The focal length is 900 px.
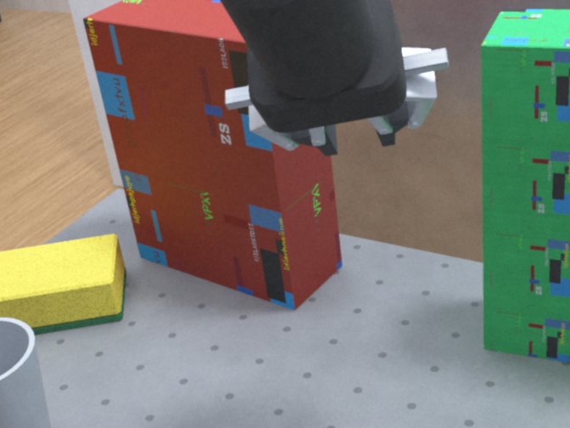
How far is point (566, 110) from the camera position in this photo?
482mm

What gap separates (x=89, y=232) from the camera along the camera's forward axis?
781 millimetres

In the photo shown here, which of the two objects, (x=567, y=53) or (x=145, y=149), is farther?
(x=145, y=149)

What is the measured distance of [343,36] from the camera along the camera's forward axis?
36.2 centimetres

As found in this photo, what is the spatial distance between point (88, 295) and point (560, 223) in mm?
331

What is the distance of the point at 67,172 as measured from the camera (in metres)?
2.409

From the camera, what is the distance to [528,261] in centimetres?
54.0

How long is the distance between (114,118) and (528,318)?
0.325 m

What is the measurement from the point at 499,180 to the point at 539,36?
85 millimetres

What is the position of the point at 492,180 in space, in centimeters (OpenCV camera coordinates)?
(12.0, -1.9, 52.1)

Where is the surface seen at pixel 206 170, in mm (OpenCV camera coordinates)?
(-55, -31, 631)

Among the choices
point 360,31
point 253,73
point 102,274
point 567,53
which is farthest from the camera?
point 102,274

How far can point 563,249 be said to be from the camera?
0.527m

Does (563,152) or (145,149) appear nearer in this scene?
(563,152)

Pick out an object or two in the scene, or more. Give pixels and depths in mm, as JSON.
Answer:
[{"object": "box", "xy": [209, 155], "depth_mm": 622}, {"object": "sponge", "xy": [53, 284], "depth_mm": 649}]

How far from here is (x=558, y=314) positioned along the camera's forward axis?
1.809ft

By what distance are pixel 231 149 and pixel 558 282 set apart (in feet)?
0.745

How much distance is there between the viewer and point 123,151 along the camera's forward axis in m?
0.679
